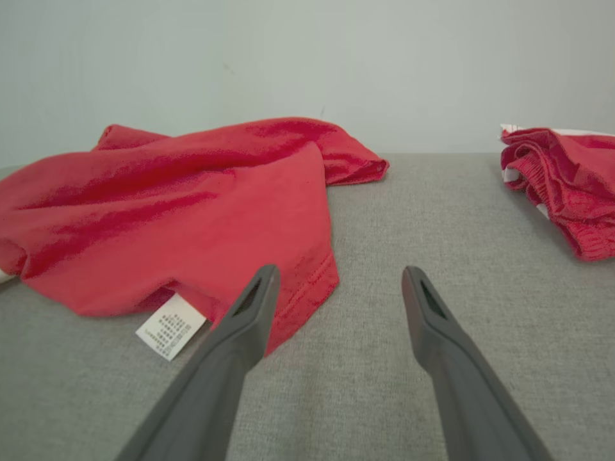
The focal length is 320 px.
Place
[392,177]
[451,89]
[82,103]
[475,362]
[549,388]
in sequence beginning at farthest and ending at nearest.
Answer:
1. [82,103]
2. [451,89]
3. [392,177]
4. [549,388]
5. [475,362]

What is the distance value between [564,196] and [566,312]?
0.075 metres

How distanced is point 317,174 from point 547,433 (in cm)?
23.3

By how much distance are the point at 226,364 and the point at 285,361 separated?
105 mm

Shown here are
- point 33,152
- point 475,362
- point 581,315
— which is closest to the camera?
point 475,362

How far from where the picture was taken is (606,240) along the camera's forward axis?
0.586ft

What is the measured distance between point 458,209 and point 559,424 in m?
0.166

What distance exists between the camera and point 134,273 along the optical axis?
0.752ft

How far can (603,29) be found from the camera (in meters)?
0.385

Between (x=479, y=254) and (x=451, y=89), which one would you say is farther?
(x=451, y=89)

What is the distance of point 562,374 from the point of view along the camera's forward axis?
5.60 inches

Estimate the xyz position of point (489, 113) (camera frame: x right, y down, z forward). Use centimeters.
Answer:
(30.7, -19.9, 49.7)

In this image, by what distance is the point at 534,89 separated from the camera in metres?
0.456

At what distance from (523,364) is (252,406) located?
140mm

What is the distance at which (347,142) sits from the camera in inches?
12.82

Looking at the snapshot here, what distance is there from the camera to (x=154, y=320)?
186 millimetres

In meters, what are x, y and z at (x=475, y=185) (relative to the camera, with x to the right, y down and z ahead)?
(0.162, -0.043, 0.287)

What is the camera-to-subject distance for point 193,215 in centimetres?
27.0

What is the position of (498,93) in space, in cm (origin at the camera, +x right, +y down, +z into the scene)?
(31.1, -22.4, 47.5)

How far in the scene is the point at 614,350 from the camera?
0.147 m

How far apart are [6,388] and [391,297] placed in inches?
9.17

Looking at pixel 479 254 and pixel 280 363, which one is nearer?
pixel 280 363

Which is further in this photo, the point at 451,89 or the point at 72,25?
the point at 72,25
